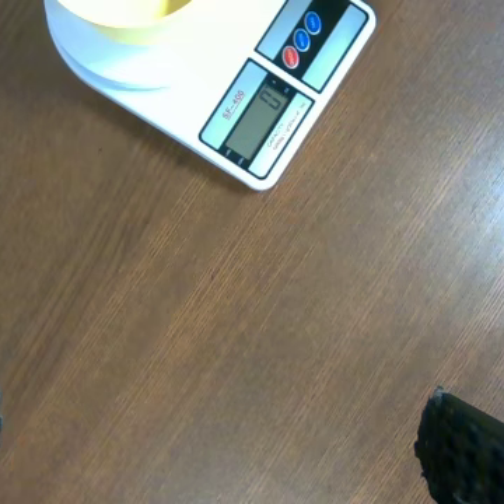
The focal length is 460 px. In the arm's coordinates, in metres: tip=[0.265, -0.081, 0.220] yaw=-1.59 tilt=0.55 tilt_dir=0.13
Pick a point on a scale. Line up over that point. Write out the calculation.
Scale: pixel (233, 88)
Where the gripper would land: (244, 327)
Offset right in the picture: about -0.008 m
Offset up in the picture: about 0.165 m
Picture right, in the arm's axes = (cos(yaw), sin(yaw)) = (cos(-1.59), sin(-1.59)) = (-0.019, -1.000)
Picture up, in the arm's axes = (-sin(yaw), cos(yaw)) = (1.000, -0.019)
Move = offset right * picture right + offset up * picture up = -0.008 * (-0.019, -1.000) + 0.165 * (1.000, -0.019) = (0.165, 0.005) m
Goal = tip + move = (0.265, -0.081) + (0.165, 0.005) = (0.430, -0.076) m
Distance to move = sqrt(0.165^2 + 0.005^2) = 0.165 m
Lined up before the move (within 0.02 m)? 0.165 >= 0.02, so no
